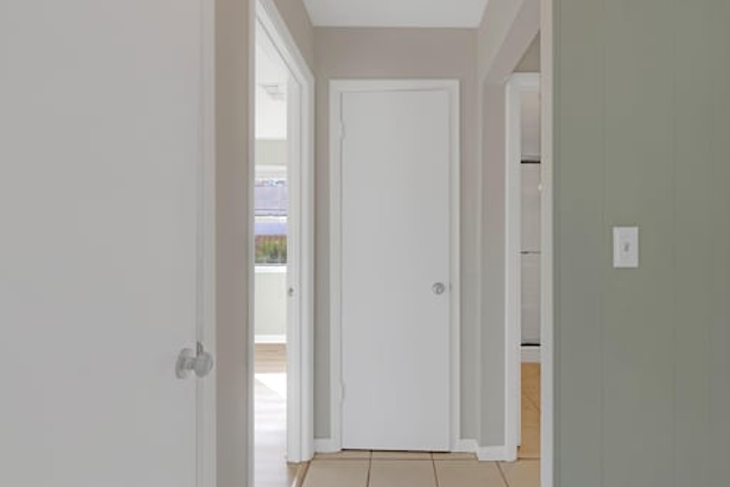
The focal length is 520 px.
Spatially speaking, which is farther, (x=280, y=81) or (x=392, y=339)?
(x=280, y=81)

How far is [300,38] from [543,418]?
2.04 meters

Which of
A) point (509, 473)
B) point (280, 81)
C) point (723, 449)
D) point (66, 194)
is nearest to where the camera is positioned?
point (66, 194)

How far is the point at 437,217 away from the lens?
2898mm

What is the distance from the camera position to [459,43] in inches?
114

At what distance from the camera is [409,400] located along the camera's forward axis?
294cm

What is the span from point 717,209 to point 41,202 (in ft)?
5.19

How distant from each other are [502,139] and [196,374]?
85.0 inches

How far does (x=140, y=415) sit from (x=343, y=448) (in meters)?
2.17

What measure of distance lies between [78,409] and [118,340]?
0.14m

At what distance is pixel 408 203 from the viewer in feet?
9.55

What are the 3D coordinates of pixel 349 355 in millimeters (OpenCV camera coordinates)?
(-83, 639, 2966)

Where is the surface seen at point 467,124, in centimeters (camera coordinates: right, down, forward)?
(58, -67, 289)

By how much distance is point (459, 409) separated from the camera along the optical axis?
9.61ft

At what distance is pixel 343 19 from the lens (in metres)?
2.81

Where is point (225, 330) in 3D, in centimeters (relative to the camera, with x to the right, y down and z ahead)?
(-38, 24, 146)

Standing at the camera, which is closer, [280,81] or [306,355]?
[306,355]

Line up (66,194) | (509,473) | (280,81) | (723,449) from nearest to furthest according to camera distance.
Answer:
(66,194) < (723,449) < (509,473) < (280,81)

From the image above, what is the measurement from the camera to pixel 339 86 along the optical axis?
9.62ft

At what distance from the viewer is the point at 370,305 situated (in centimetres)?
295

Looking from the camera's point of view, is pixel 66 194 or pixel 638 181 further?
pixel 638 181

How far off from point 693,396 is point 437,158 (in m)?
1.82

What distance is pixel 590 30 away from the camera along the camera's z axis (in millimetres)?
1415
